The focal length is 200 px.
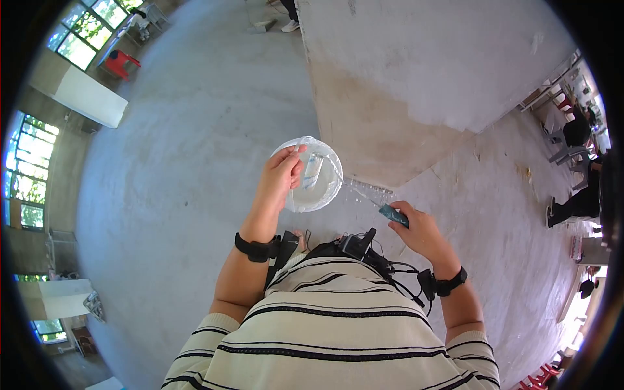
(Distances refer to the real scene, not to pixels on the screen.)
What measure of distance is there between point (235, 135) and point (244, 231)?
60.25 inches

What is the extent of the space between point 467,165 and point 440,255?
1.547m

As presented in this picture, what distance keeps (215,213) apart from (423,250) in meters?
1.570

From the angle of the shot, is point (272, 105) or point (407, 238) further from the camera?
point (272, 105)

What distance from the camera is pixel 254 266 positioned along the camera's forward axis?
316 millimetres

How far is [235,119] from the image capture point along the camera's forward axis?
1604 mm

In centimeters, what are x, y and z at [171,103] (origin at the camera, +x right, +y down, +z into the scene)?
(-155.6, -106.8, 164.0)

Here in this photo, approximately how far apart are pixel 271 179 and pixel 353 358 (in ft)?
0.888

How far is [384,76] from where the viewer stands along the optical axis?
37.4 centimetres

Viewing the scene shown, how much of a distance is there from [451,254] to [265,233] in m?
0.338

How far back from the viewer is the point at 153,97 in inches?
62.82

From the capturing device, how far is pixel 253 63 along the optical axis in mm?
1542

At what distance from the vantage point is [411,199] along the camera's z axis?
1363 millimetres

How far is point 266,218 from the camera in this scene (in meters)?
0.312

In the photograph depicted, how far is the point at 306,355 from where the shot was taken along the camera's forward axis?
0.510 feet

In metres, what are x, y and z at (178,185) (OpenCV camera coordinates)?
(-1.239, -0.124, 1.583)

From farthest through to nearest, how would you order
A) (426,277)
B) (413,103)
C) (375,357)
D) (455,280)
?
(413,103) → (426,277) → (455,280) → (375,357)

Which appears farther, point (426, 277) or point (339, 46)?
point (426, 277)

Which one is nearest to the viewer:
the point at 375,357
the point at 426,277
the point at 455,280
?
the point at 375,357

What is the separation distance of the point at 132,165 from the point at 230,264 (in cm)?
244.1

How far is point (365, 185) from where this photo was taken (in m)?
1.388

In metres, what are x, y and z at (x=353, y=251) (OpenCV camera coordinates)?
(0.095, 0.116, 0.427)

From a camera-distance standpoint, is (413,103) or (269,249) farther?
(413,103)
